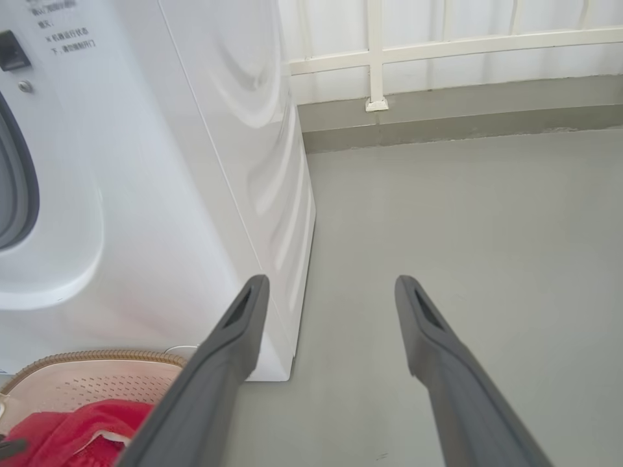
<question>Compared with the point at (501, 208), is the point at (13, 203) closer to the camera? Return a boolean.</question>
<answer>true</answer>
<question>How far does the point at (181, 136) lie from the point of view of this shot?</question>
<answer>~20.8 cm</answer>
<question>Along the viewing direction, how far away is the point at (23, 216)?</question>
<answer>~28.3 cm</answer>
